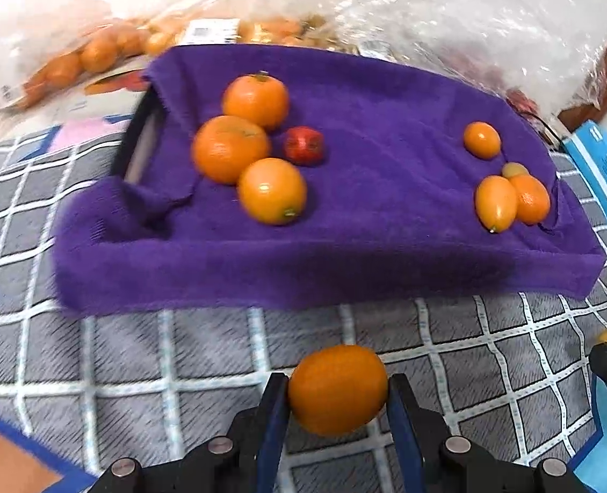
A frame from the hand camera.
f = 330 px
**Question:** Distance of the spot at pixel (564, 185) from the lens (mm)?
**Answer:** 217 mm

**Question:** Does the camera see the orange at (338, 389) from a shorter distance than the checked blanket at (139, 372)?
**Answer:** Yes

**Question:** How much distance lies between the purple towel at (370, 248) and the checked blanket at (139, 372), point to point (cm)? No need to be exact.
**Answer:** 11 cm

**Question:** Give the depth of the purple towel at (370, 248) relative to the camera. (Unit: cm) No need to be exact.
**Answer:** 14 cm

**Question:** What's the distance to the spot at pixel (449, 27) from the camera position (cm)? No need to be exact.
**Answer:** 25 cm

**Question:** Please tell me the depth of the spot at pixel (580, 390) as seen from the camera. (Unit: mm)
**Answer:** 148 mm

